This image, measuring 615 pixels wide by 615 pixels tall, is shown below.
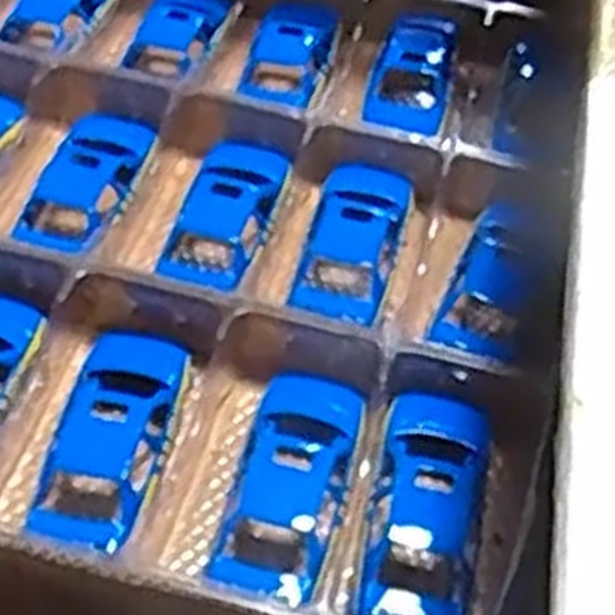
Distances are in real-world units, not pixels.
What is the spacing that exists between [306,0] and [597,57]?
15.63 inches

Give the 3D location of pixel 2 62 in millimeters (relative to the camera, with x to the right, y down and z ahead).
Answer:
(-184, -148, 708)

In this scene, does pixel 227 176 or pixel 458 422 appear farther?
pixel 227 176

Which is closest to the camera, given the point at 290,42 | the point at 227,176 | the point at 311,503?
the point at 311,503

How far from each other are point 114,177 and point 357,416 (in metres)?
0.20

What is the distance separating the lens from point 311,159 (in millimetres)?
681

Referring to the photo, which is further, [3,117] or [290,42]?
[290,42]

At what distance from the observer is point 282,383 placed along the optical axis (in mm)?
575

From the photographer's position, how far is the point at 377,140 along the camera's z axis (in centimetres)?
67.3

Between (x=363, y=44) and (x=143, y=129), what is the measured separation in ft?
0.58

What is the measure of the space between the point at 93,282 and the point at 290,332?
103 mm

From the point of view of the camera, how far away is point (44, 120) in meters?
0.72

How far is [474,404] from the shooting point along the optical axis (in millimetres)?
566

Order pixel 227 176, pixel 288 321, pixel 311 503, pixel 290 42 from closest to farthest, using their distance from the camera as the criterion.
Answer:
pixel 311 503 < pixel 288 321 < pixel 227 176 < pixel 290 42

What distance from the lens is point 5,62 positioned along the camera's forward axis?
70.8 centimetres

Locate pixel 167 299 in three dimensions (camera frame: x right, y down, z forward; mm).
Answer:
(-69, -4, 584)

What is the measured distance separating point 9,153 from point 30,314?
0.12 meters

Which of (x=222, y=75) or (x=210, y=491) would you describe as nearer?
(x=210, y=491)

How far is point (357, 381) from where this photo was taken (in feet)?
1.86

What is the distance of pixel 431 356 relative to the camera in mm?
563

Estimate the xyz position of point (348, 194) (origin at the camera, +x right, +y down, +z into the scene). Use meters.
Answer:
(0.023, -0.062, 0.646)

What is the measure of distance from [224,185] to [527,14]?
256 millimetres

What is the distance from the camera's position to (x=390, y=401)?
0.56 meters
